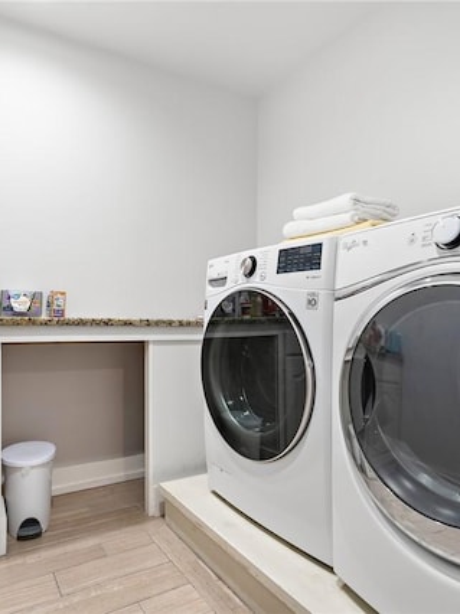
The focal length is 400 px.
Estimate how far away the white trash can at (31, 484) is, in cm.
160.5
